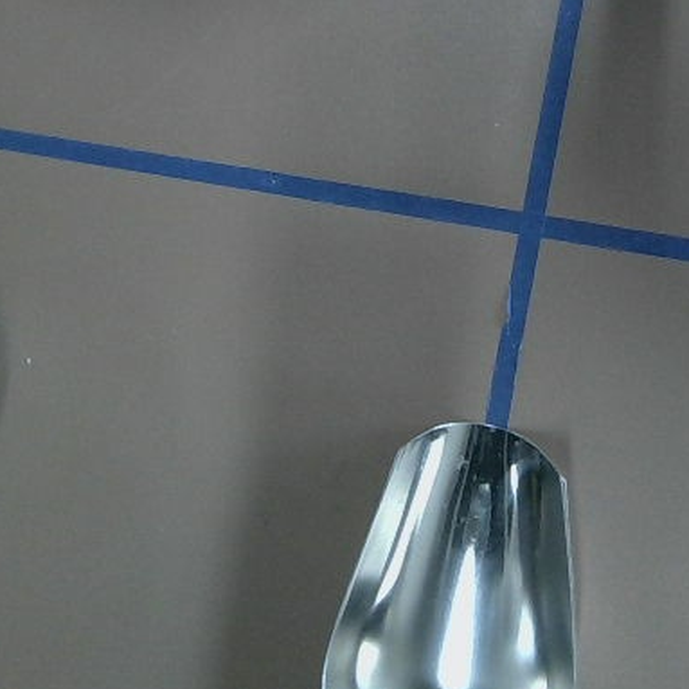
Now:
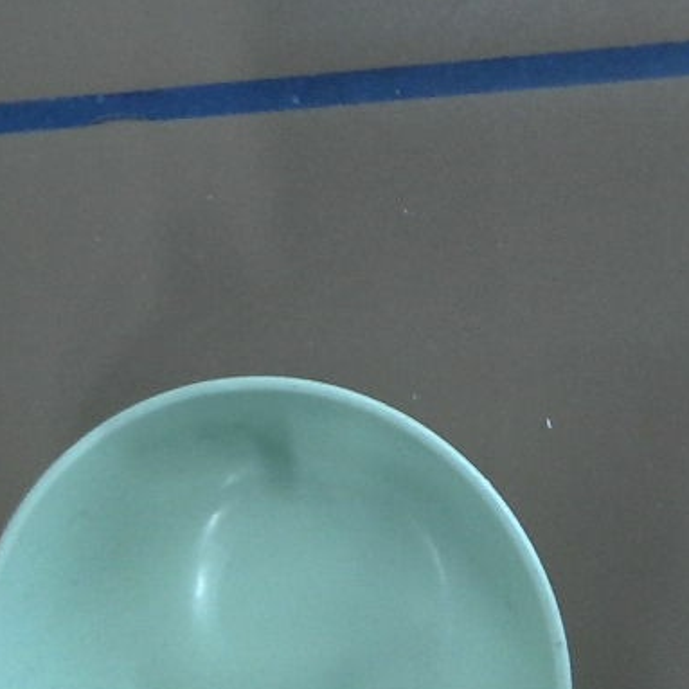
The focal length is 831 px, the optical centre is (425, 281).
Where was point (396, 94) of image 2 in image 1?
out of view
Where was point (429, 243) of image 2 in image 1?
out of view
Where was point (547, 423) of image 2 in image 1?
[28, 361]
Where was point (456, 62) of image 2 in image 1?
[31, 135]
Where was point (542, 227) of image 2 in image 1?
[53, 245]
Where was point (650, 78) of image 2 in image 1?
[133, 172]
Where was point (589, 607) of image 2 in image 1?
[22, 470]
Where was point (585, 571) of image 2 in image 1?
[26, 449]
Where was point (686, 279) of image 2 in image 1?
[122, 295]
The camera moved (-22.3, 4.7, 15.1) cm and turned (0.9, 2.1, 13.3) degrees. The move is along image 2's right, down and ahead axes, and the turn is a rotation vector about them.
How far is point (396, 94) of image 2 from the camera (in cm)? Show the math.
In image 1: out of view, so can't triangulate
Depth by eye ≈ 24.3 cm
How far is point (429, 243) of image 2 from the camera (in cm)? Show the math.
In image 1: out of view, so can't triangulate
Depth by eye ≈ 24.0 cm
